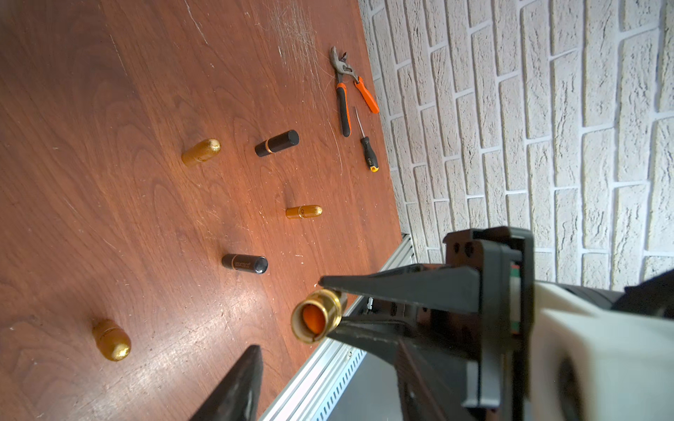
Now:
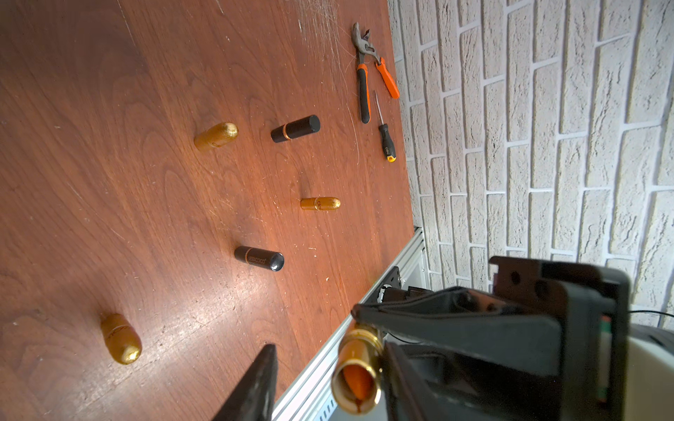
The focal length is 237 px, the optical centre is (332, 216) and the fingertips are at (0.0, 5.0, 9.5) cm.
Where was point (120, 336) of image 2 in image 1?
[111, 336]
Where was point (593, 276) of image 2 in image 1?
[506, 235]
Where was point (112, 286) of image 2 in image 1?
[104, 293]
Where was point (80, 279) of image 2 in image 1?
[74, 286]
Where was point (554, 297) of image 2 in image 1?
[476, 253]
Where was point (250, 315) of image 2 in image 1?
[238, 321]
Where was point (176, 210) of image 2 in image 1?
[165, 221]
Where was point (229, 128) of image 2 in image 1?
[212, 144]
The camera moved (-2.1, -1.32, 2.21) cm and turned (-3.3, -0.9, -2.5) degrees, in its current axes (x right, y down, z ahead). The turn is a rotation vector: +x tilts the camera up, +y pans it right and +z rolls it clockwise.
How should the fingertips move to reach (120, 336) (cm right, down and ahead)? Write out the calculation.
In image 1: (111, 336)
Lens distortion: small
Corrected for the turn = (111, 336) rotated by (3.3, 0.9, 2.5) degrees = (119, 309)
Disparity in y = 309 - 336 = -27 px
Pixels from centre = 309 - 216 = 93 px
Depth = (focal length · move down - pixels from centre · move ahead) / disparity = (237 · (-1.32) - 93 · 2.21) / (-27) = (-312.84 - 205.53) / (-27) = -518.37 / (-27) = 19.2 cm
Right of the camera ≈ -17.2 cm
Down from the camera ≈ 9.1 cm
Offset = (right, down, depth) - fingertips = (-17.2, 9.1, 19.2) - (0.0, 5.0, 9.5) = (-17.2, 4.1, 9.7) cm
Between the fingers? no
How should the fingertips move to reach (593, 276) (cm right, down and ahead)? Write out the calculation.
In image 1: (506, 235)
Lens distortion: small
Corrected for the turn = (506, 235) rotated by (3.3, 0.9, 2.5) degrees = (510, 229)
Disparity in x = 510 - 593 = -83 px
Pixels from centre = 510 - 332 = 178 px
Depth = (focal length · move right - pixels from centre · move ahead) / disparity = (237 · (-2.1) - 178 · 2.21) / (-83) = (-497.7 - 393.38) / (-83) = -891.08 / (-83) = 10.7 cm
Right of the camera ≈ 11.9 cm
Down from the camera ≈ 2.5 cm
Offset = (right, down, depth) - fingertips = (11.9, 2.5, 10.7) - (0.0, 5.0, 9.5) = (11.9, -2.5, 1.2) cm
Between the fingers? no
